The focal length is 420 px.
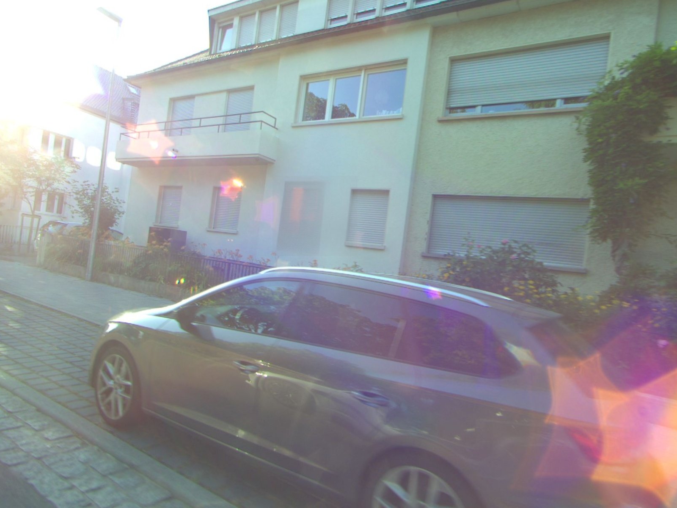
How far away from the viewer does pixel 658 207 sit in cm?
725

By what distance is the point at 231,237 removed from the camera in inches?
518

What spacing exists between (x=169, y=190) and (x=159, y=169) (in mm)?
889

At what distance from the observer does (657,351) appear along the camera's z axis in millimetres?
5188

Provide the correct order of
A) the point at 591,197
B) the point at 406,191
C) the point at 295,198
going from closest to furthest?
the point at 591,197 → the point at 406,191 → the point at 295,198

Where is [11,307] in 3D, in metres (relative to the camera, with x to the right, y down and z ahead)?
(-5.89, 0.93, 7.70)

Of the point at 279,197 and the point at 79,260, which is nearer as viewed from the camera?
the point at 279,197

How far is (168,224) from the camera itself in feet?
49.7

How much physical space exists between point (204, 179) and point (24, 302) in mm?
6854

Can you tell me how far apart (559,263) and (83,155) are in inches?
967

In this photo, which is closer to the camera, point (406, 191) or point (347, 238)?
point (406, 191)

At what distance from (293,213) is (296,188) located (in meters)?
0.69

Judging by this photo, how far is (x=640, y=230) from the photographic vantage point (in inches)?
280

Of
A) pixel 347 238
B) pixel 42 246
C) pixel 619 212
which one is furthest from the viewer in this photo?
pixel 42 246

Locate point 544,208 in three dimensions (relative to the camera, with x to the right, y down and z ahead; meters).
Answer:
(4.22, -0.89, 8.44)

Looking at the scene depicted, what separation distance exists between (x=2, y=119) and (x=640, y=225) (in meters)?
25.8

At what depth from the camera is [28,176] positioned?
17.4 metres

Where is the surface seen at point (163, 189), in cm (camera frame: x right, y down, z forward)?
(-633, -225, 1542)

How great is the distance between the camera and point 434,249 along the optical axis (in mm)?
9657

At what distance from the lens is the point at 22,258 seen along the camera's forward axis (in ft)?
55.7

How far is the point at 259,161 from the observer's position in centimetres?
1206

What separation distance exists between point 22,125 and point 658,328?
27093mm

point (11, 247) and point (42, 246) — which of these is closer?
point (42, 246)
